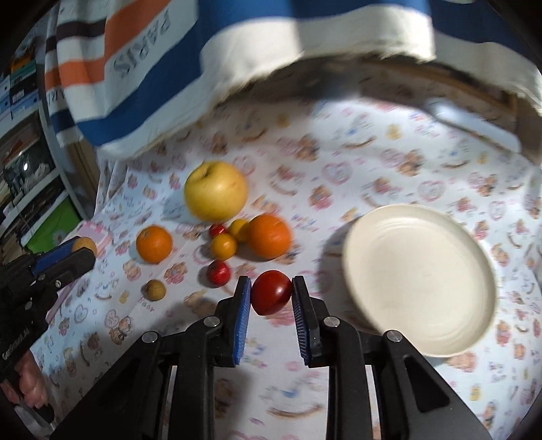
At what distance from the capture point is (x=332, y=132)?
0.21 meters

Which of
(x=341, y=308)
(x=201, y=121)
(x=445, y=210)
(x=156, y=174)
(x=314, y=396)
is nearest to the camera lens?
(x=314, y=396)

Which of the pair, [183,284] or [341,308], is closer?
[341,308]

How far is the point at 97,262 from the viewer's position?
0.847 ft

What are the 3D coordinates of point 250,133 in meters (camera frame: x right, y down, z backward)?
(-0.027, -0.126, -0.255)

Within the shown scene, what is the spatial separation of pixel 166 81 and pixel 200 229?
0.21 metres

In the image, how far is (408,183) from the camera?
21.7 cm

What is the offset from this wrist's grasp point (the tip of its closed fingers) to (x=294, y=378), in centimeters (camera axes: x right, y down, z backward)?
(1.7, 8.0, -0.1)

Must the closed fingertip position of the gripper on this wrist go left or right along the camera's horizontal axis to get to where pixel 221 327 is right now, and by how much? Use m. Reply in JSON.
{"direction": "left", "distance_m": 0.021}

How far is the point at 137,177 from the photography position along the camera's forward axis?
0.38 meters

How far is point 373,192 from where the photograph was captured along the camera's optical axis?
0.25m

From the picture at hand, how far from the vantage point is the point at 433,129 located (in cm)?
15.9

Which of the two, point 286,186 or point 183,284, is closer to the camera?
point 183,284

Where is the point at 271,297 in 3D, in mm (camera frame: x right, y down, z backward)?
(0, 39, -112)

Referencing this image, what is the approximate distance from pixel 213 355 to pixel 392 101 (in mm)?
328

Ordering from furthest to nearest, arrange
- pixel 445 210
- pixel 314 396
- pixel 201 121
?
pixel 201 121 → pixel 445 210 → pixel 314 396

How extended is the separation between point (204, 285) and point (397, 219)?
0.796 ft

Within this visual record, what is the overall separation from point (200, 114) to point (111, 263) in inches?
9.82

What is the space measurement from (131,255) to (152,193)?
0.17m

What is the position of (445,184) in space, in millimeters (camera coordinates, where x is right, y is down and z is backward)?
(224, -56, -193)

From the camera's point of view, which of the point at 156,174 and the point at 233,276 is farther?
the point at 156,174

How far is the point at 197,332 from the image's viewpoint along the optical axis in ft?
0.23

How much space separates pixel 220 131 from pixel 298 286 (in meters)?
0.25

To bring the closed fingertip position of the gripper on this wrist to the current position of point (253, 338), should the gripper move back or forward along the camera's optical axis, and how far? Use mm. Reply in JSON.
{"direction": "forward", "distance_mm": 31}

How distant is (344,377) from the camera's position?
49 millimetres

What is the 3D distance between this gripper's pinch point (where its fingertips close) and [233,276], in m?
0.10

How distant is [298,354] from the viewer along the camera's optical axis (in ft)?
0.48
